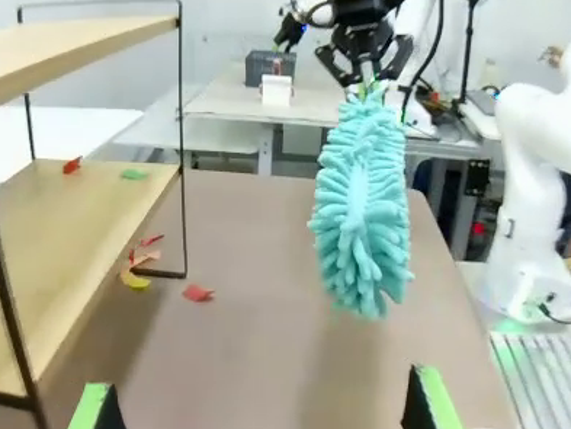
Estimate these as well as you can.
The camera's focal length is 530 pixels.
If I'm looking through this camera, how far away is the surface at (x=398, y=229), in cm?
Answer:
35.3 centimeters
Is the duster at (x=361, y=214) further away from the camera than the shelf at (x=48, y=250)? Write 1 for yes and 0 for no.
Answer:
0
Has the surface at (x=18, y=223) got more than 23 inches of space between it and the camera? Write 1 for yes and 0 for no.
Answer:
0
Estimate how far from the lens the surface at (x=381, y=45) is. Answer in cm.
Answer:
63.7 centimeters
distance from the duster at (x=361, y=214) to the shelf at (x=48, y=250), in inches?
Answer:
10.7 inches
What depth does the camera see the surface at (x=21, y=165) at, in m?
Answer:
1.052 meters
